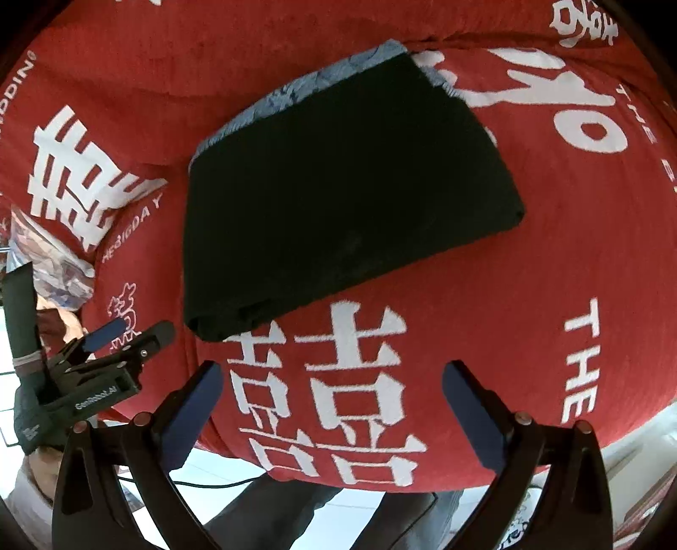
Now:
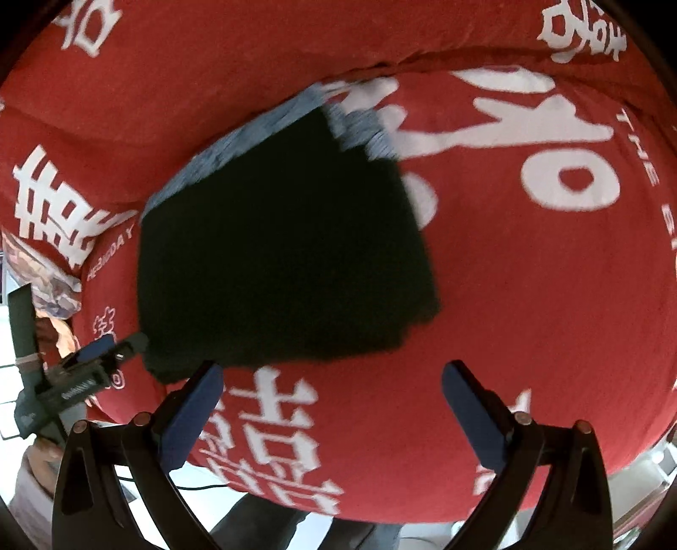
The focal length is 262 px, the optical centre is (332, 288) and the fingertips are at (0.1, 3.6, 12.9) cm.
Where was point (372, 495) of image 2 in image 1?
[455, 451]
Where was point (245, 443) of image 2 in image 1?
[307, 406]
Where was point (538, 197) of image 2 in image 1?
[569, 141]
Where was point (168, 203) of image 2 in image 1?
[232, 138]
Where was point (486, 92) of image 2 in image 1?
[515, 66]
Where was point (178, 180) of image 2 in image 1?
[246, 116]
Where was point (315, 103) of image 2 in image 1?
[399, 50]
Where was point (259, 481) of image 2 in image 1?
[316, 457]
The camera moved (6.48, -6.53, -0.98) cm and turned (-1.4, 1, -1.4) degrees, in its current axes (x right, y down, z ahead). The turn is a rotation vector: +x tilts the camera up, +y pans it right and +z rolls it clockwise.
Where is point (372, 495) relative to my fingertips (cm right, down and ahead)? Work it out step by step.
Same point in image 1: (455, 451)
Lens distortion: too large to triangulate
Depth by eye ≈ 18.9 cm
Right of the camera ≈ 3.9 cm
Down from the camera ≈ 19.7 cm
From the fingertips = (right, down, depth) - fingertips = (3.9, 19.7, 18.9) - (0.1, 3.6, 12.9) = (3.8, 16.1, 6.0) cm
Between the fingers? no
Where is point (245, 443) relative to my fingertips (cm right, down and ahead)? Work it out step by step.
Same point in image 1: (307, 406)
Lens distortion: too large to triangulate
Depth by eye ≈ 23.7 cm
Right of the camera ≈ -9.5 cm
Down from the camera ≈ 16.9 cm
From the fingertips = (right, down, depth) - fingertips = (-9.5, 16.9, 23.7) - (0.1, 3.6, 12.9) = (-9.6, 13.3, 10.8) cm
Between the fingers? no
